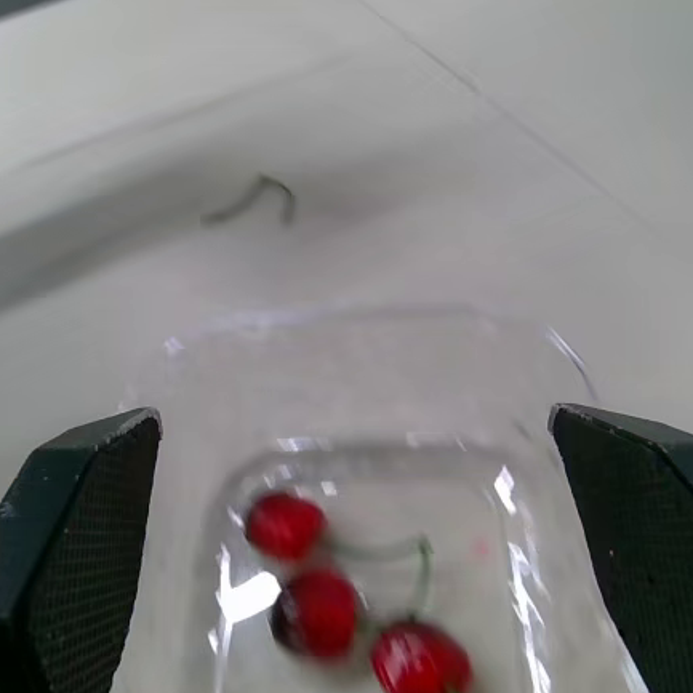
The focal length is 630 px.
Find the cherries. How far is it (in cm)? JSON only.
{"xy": [319, 607], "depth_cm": 20.1}
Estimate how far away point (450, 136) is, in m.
0.383
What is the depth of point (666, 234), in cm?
30.9
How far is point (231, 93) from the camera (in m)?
0.452
